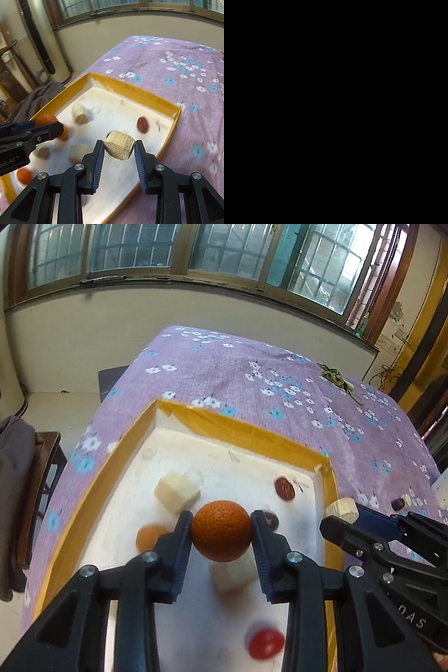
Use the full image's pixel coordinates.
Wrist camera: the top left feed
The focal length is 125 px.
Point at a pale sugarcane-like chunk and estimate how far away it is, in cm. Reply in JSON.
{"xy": [119, 148], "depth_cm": 10.6}
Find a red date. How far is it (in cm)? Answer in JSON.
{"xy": [143, 125], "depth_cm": 20.4}
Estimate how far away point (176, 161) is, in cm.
16.6
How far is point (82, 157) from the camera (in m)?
0.167
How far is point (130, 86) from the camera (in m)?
0.235
